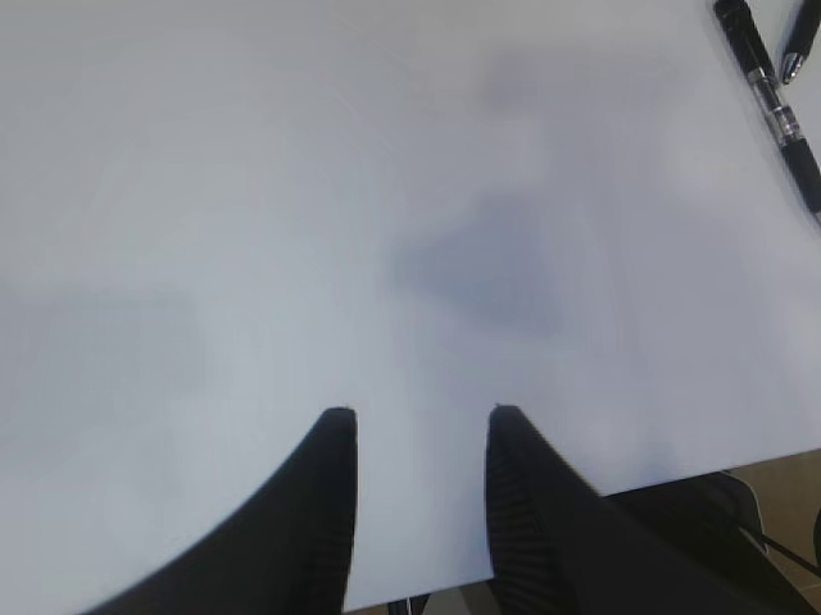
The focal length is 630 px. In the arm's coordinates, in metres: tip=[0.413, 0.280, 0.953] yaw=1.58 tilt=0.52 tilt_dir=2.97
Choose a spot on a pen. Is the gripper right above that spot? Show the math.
Pen: pixel (753, 73)
Where the gripper would land: (377, 406)
Gap right in the image ≈ 0.195 m
Gap up in the image ≈ 0.174 m
Image right, in the arm's axes = (cos(yaw), sin(yaw)) = (cos(1.58), sin(1.58)) = (-0.009, 1.000)
Image up, in the arm's axes = (-sin(yaw), cos(yaw)) = (-1.000, -0.009)
Move = gap right · image right + gap up · image up = 0.195 · (-0.009, 1.000) + 0.174 · (-1.000, -0.009) = (-0.176, 0.193) m
Goal = tip + move = (0.413, 0.280) + (-0.176, 0.193) = (0.237, 0.473) m
Distance to move = √((-0.176)² + 0.193²) = 0.261 m
Lined up (within 0.02 m)? 0.261 ≥ 0.02, so no
